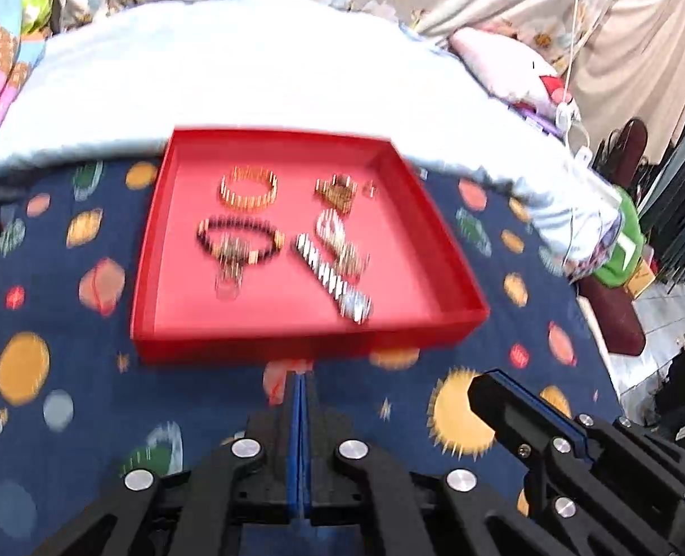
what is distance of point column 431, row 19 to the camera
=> 877 millimetres.
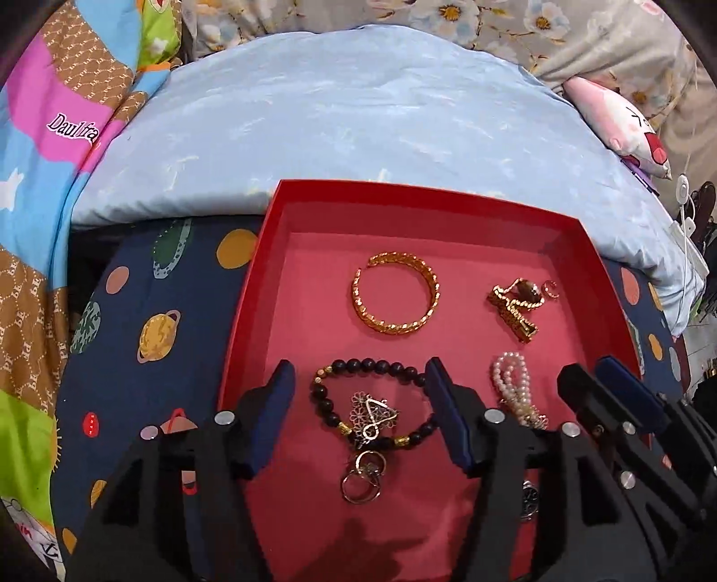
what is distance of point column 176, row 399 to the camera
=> 131 millimetres.
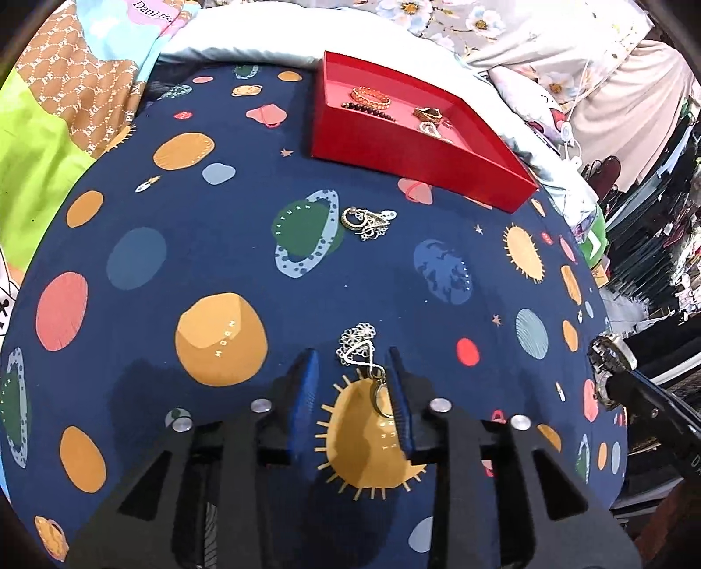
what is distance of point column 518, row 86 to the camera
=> 701 millimetres.
